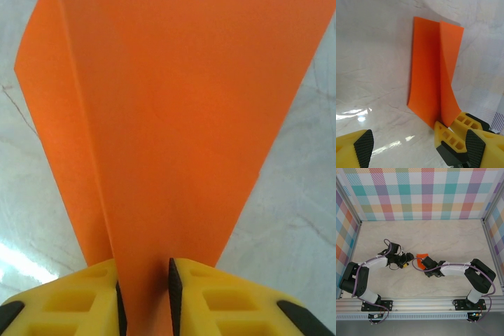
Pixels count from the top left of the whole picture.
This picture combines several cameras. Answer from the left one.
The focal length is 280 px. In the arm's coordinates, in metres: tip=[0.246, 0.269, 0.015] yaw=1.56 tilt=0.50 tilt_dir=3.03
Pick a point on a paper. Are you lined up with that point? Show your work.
Paper: pixel (177, 139)
Spot straight below the gripper: (149, 272)
Gap right in the picture ≈ 0.010 m
Gap up in the picture ≈ 0.045 m
Picture right, in the arm's axes = (cos(yaw), sin(yaw)) = (cos(1.56), sin(1.56)) = (0.011, 1.000)
Picture up, in the arm's axes = (-sin(yaw), cos(yaw)) = (-1.000, 0.011)
Move = gap right · picture right + gap up · picture up = 0.010 · (0.011, 1.000) + 0.045 · (-1.000, 0.011) = (-0.045, 0.010) m
Goal = tip + move = (0.246, 0.269) + (-0.045, 0.010) = (0.201, 0.279) m
Length of the move = √((-0.045)² + 0.010²) = 0.046 m
Lined up (within 0.02 m)? 0.046 ≥ 0.02, so no
